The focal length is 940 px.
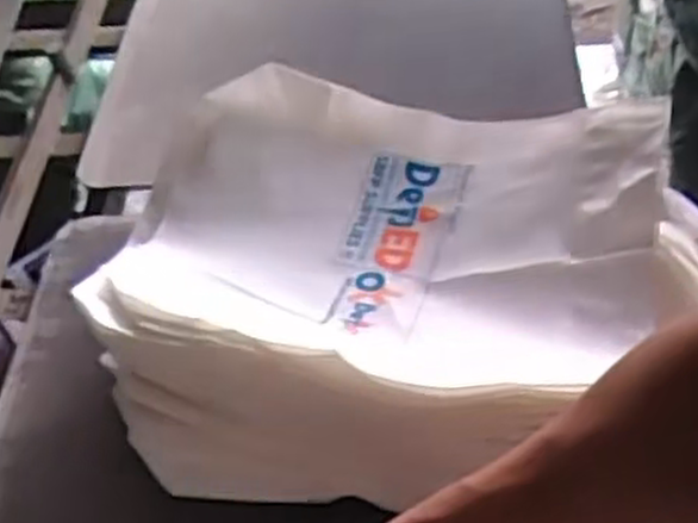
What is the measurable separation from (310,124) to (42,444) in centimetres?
35.5

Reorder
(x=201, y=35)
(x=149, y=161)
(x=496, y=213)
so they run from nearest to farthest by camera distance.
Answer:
(x=496, y=213), (x=149, y=161), (x=201, y=35)

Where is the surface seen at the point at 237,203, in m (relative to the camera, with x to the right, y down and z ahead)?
(-0.097, -0.051, 0.827)

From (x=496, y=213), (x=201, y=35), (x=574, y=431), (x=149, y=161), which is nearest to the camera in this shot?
(x=574, y=431)

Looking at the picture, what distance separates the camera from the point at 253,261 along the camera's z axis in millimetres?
788

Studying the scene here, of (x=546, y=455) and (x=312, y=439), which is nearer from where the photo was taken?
(x=546, y=455)

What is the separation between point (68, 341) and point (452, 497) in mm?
473

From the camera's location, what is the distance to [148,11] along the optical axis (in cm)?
118.4

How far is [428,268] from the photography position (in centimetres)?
77.6

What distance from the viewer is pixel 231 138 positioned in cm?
83.4

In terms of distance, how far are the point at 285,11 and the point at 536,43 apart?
1.193 feet

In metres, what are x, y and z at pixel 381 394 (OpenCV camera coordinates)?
(0.023, 0.095, 0.660)

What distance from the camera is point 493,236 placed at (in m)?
0.776

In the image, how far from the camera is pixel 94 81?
1.782 metres

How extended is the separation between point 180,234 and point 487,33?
66.5 centimetres

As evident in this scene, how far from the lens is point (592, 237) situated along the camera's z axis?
0.737m

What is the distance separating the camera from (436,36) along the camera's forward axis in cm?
128.9

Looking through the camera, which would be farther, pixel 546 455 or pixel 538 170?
pixel 538 170

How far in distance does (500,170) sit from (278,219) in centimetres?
20.0

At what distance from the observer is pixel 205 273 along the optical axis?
0.770 m

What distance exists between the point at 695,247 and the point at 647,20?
1483mm

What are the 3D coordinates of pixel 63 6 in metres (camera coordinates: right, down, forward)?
(-0.403, -0.361, 1.363)
